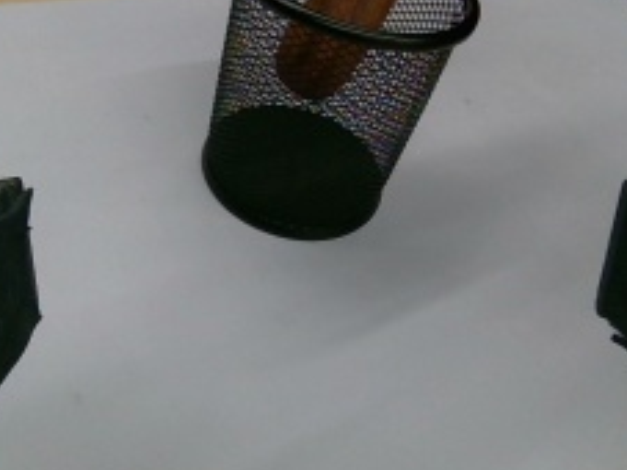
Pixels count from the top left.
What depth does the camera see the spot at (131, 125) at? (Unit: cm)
27.0

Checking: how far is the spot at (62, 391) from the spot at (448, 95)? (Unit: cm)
26.5

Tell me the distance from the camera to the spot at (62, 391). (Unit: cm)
18.3

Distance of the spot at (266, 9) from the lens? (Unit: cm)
18.6

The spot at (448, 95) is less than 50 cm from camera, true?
yes

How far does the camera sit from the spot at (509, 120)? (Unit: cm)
35.3

